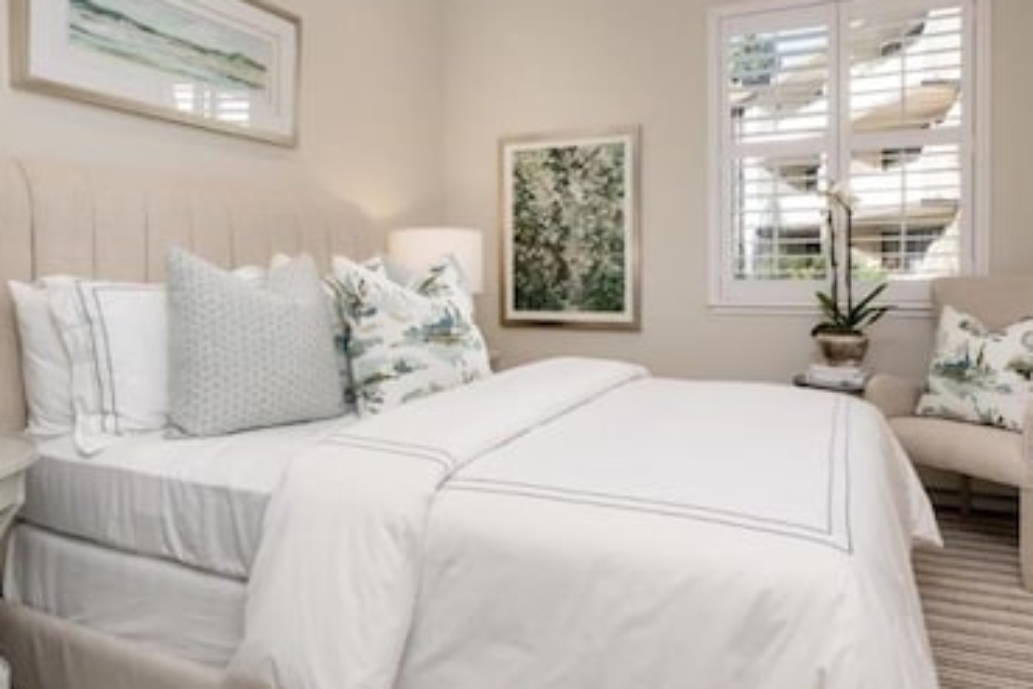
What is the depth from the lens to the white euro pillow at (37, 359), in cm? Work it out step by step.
Edges: (33, 282), (54, 436)
Physical size across the view ≈ 40.1 cm
Size in pixels = √((54 − 33)² + (436 − 282)²) = 155 px
Focal length ≈ 730 px
Distance = focal length × physical size ÷ size in pixels = 730 × 40.1 ÷ 155 = 188.9 cm
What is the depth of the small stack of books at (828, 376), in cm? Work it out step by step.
Edges: (795, 376), (870, 382)
Physical size across the view ≈ 30.6 cm
Size in pixels = √((870 − 795)² + (382 − 376)²) = 75 px
Distance = focal length × physical size ÷ size in pixels = 730 × 30.6 ÷ 75 = 297.8 cm
